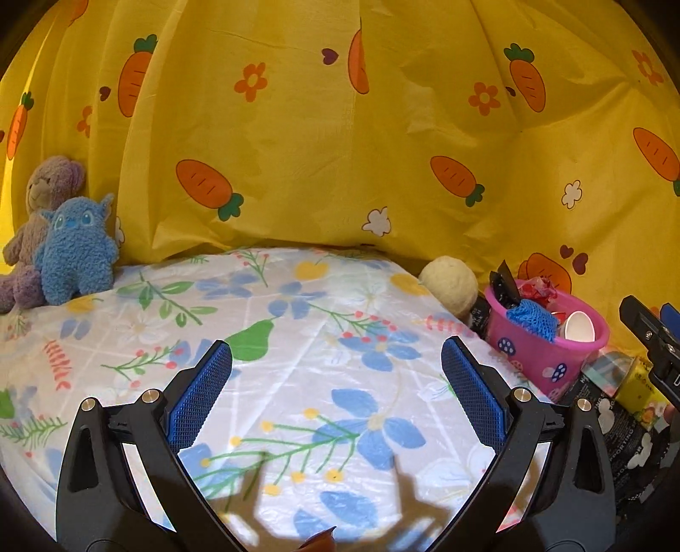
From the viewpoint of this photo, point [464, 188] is 0.566 m away.
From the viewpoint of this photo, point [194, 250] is 0.476 m away.
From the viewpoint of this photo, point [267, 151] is 0.425 m away.
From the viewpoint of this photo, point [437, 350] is 0.319 m away.
